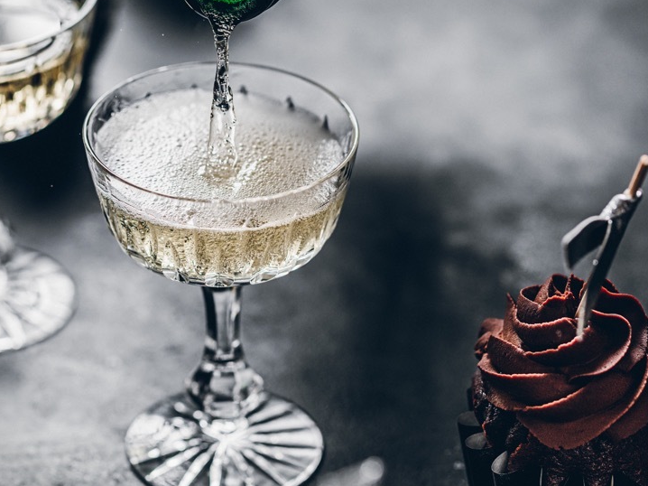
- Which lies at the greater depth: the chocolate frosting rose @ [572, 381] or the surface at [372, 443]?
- The surface at [372, 443].
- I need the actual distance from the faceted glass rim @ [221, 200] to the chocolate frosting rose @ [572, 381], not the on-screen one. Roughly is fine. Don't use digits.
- Five inches.
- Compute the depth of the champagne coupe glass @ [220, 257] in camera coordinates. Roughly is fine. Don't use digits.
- Twenty-four inches.
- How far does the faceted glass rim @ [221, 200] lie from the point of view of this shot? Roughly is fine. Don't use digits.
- Twenty-three inches.
